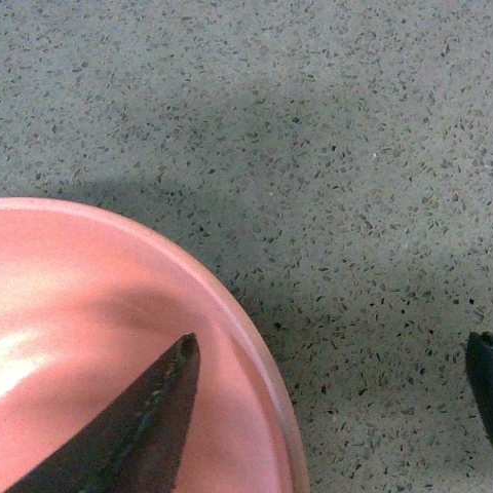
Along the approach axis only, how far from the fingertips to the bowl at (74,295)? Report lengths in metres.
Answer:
0.028
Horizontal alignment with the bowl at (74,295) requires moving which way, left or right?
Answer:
left
